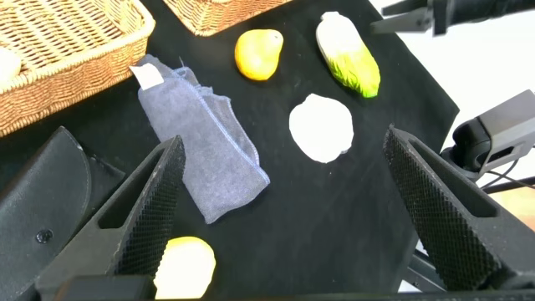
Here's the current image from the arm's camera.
The yellow lemon-like fruit at (259,45) has a width of 64 mm.
